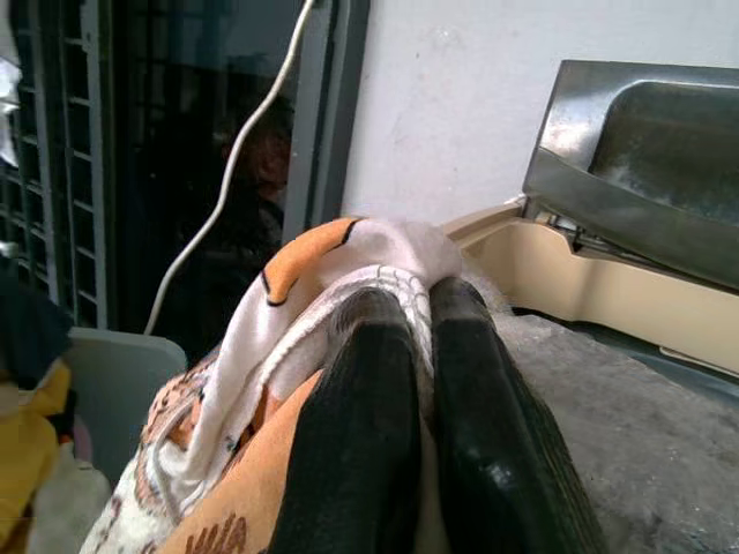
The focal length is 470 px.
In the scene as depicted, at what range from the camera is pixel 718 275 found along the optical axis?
0.383m

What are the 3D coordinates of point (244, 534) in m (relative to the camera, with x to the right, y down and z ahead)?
(-0.022, 0.045, 0.080)

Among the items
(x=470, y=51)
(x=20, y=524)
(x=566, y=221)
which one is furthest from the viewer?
(x=470, y=51)

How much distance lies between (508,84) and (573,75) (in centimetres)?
18.4

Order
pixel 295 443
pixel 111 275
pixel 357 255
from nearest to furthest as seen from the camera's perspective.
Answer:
1. pixel 295 443
2. pixel 357 255
3. pixel 111 275

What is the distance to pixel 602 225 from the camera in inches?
16.90

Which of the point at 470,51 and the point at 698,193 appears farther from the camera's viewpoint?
the point at 470,51

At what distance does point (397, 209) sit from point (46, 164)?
0.933 meters

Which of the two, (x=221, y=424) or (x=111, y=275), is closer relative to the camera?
(x=221, y=424)

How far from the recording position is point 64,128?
1.105 meters

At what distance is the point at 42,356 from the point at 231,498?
351mm

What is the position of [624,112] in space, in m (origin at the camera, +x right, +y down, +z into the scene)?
(0.223, -0.140, 0.414)

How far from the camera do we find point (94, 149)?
1.068 m

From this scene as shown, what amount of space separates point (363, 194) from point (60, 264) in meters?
0.917

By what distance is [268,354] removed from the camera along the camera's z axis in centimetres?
10.7

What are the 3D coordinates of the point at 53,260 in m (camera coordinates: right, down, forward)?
(-0.807, -0.028, 1.193)

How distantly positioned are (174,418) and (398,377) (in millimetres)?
98

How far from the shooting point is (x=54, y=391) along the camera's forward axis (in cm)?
38.9

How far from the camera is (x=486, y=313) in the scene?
0.272 ft

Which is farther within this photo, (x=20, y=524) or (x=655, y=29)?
(x=655, y=29)

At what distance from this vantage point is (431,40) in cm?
65.4

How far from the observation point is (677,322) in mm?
407

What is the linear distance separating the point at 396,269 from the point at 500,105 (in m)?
0.587
